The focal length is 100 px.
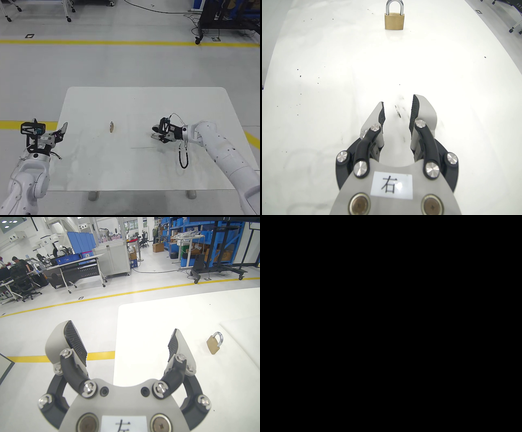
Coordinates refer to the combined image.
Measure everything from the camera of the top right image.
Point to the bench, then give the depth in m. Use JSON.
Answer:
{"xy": [322, 60], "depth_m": 0.199}

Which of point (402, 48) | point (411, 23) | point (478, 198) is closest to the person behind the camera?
point (478, 198)

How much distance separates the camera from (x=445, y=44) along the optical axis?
8.73 inches

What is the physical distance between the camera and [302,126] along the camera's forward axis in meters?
0.157

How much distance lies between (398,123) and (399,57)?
5.36 inches

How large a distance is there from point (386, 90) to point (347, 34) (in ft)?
0.592

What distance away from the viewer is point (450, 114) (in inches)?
6.55

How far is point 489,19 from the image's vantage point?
157.1 cm

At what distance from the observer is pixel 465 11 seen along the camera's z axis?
10.88 inches

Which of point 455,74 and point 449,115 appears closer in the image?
point 449,115

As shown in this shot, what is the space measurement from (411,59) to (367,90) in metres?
0.113

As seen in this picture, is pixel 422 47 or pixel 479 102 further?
pixel 422 47

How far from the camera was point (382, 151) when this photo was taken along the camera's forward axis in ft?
0.477

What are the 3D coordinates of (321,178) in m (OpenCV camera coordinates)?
(-0.112, 0.117, 0.133)

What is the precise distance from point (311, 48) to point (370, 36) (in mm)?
144

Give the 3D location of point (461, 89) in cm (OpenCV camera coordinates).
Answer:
(13.1, -2.3, 18.3)

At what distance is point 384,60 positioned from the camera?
201 mm

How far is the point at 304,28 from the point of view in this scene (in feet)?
0.758
